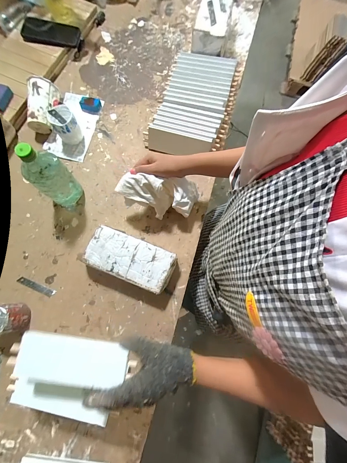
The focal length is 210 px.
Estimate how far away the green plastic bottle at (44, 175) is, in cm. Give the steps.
Opposite edges: (14, 148), (80, 199)
Real size ≈ 19.6 cm
Apparent size = √((80 − 14)² + (199 − 148)²) = 83 px
Depth = focal length × real size ÷ apparent size = 210 × 19.6 ÷ 83 = 49.6 cm
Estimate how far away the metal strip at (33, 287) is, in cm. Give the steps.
Opposite edges: (17, 279), (54, 294)
Real size ≈ 9.8 cm
Apparent size = √((54 − 17)² + (294 − 279)²) = 40 px
Depth = focal length × real size ÷ apparent size = 210 × 9.8 ÷ 40 = 51.5 cm
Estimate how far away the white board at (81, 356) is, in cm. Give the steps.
Opposite edges: (16, 354), (135, 367)
Real size ≈ 19.6 cm
Apparent size = √((135 − 16)² + (367 − 354)²) = 120 px
Depth = focal length × real size ÷ apparent size = 210 × 19.6 ÷ 120 = 34.3 cm
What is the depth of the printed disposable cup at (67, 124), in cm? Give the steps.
Opposite edges: (55, 106), (75, 145)
Real size ≈ 12.5 cm
Apparent size = √((75 − 55)² + (145 − 106)²) = 44 px
Depth = focal length × real size ÷ apparent size = 210 × 12.5 ÷ 44 = 59.7 cm
